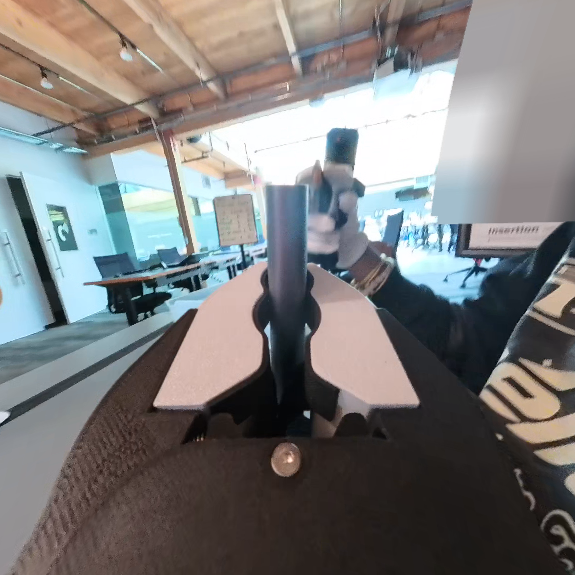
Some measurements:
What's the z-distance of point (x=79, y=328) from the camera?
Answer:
3.846 m.
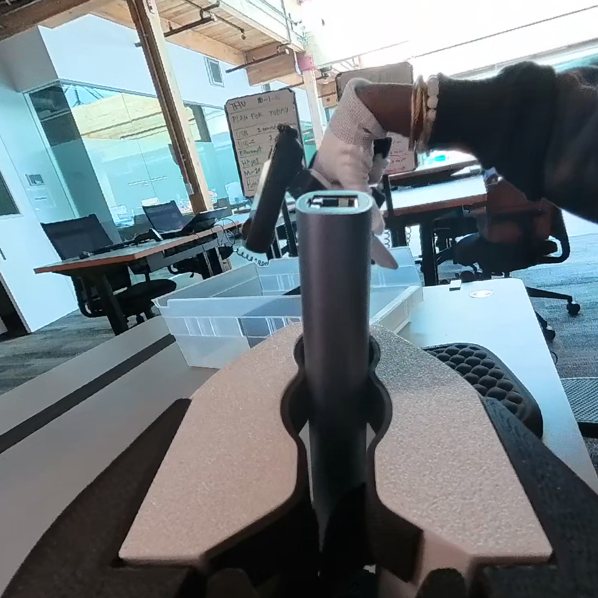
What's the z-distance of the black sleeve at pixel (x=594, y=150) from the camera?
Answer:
0.375 m.
